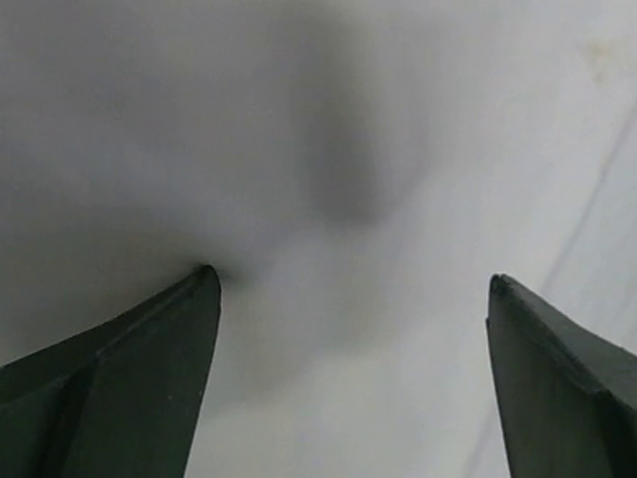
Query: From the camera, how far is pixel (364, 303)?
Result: 19.2 centimeters
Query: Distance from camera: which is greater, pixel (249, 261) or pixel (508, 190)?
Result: Pixel (508, 190)
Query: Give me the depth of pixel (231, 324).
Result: 16.7 centimeters
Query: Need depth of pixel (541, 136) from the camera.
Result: 19.9 centimeters
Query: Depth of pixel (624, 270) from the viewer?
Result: 28.4 centimeters
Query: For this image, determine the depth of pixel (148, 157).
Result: 13.1 centimeters
